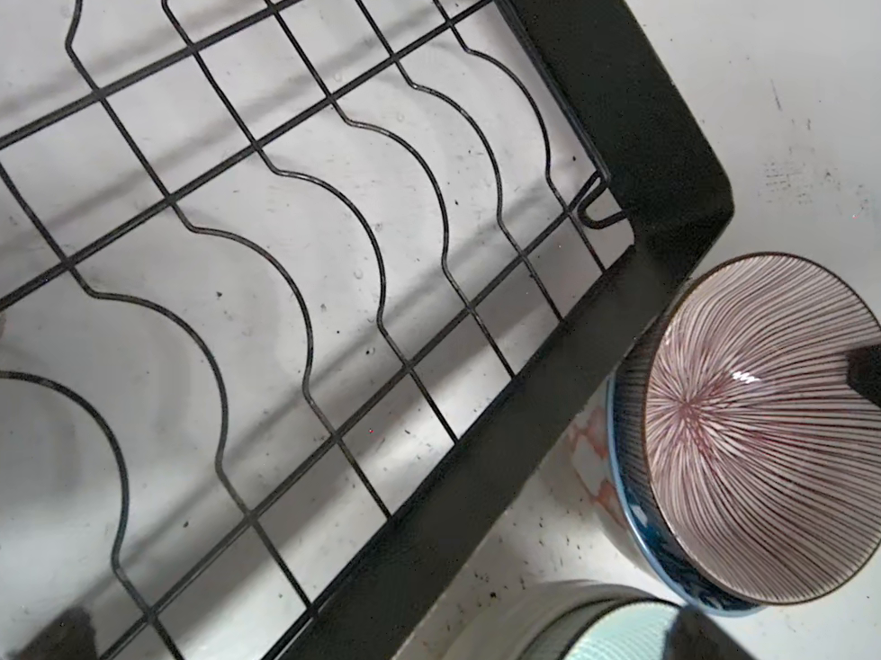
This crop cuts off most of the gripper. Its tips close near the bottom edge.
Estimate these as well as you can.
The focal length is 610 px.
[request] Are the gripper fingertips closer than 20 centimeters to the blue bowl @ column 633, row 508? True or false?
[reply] True
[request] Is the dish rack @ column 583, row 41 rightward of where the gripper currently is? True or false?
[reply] True
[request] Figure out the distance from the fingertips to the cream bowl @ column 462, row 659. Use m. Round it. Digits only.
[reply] 0.12
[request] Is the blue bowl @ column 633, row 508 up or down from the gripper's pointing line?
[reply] down
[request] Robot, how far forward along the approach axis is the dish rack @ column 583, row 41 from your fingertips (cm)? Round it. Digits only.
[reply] 20
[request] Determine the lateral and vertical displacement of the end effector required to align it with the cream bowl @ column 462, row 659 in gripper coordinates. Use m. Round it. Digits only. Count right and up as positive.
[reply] 0.03, -0.10
